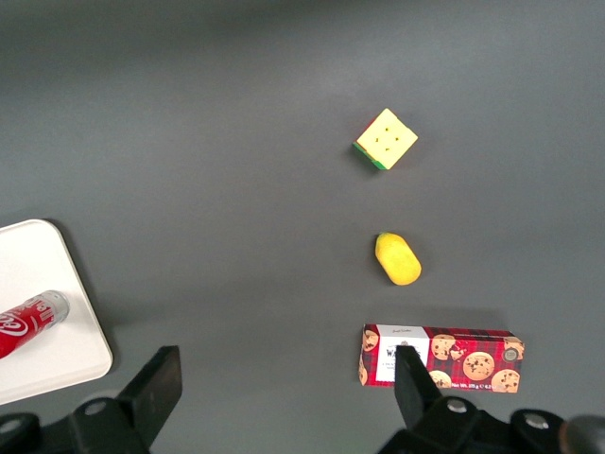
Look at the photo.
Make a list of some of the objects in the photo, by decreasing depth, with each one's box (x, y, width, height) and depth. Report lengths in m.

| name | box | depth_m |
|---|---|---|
| white tray | [0, 219, 112, 186] | 0.548 |
| red cookie box | [359, 324, 166, 69] | 0.539 |
| yellow mango | [375, 232, 47, 54] | 0.503 |
| red soda bottle | [0, 290, 69, 68] | 0.473 |
| yellow sponge block | [354, 109, 64, 60] | 0.466 |

